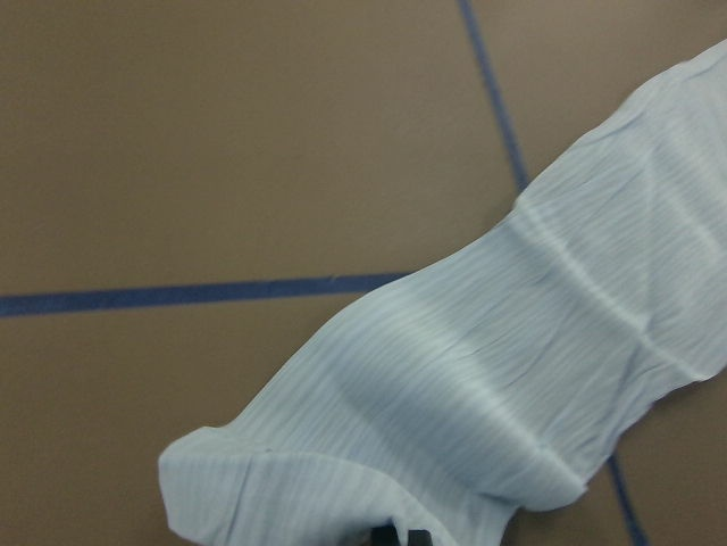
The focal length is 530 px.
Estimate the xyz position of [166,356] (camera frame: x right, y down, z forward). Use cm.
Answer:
(-8.8, 3.6, 23.6)

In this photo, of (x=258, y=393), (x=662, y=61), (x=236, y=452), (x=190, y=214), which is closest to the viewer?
(x=236, y=452)

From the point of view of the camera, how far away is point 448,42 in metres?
0.38

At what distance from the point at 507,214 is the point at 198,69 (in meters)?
0.20

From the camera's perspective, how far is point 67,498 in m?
0.20

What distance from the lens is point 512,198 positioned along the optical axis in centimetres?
33.2

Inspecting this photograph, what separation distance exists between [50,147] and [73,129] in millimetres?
16

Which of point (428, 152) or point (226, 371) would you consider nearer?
point (226, 371)

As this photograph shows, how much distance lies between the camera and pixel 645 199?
362 mm

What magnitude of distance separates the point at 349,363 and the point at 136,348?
0.10 m

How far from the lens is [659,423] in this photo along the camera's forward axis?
0.939 ft

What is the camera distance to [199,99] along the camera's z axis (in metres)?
0.30

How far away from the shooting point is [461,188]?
1.066 ft

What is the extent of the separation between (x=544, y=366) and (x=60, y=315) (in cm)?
23.6

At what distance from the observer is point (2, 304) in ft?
0.75

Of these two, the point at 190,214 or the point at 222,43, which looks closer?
the point at 190,214

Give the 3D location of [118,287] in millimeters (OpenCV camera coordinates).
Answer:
(-113, 5, 244)

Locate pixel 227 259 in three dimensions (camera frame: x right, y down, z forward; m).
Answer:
(-0.068, -0.008, 0.264)

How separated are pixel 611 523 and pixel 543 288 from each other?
124 mm

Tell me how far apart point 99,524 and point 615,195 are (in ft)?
1.13

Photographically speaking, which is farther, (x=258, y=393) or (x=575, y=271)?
(x=575, y=271)

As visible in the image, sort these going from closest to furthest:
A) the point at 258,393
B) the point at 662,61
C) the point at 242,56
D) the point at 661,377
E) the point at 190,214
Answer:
the point at 258,393, the point at 190,214, the point at 661,377, the point at 242,56, the point at 662,61

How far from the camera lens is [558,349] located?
0.29 metres
